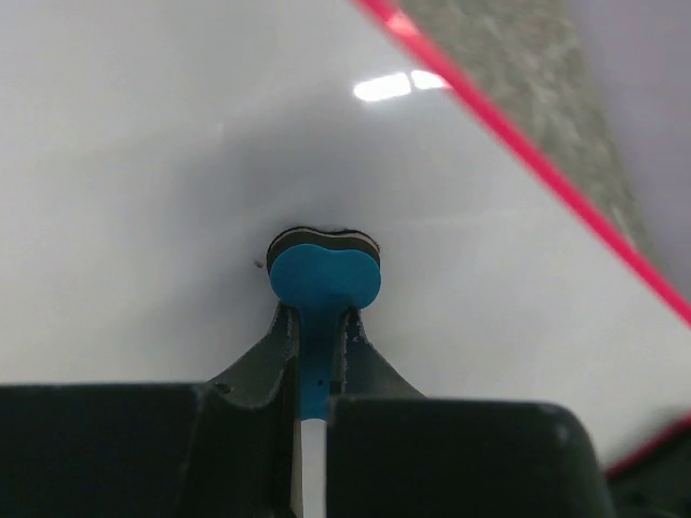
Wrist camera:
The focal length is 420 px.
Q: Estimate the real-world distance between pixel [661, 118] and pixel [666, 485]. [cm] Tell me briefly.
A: The real-world distance between pixel [661, 118] and pixel [666, 485] is approximately 41.2 cm.
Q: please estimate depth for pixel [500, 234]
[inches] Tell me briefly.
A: Pixel [500, 234] sits 5.7 in from the camera.
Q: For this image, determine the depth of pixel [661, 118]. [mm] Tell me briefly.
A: Relative to the camera, pixel [661, 118] sits at a depth of 453 mm.
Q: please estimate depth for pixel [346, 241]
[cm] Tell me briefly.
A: From the viewpoint of this photo, pixel [346, 241] is 13.7 cm away.
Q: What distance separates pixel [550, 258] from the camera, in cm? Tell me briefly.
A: From the lens, pixel [550, 258] is about 14.9 cm away.
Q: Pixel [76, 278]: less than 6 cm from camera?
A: no
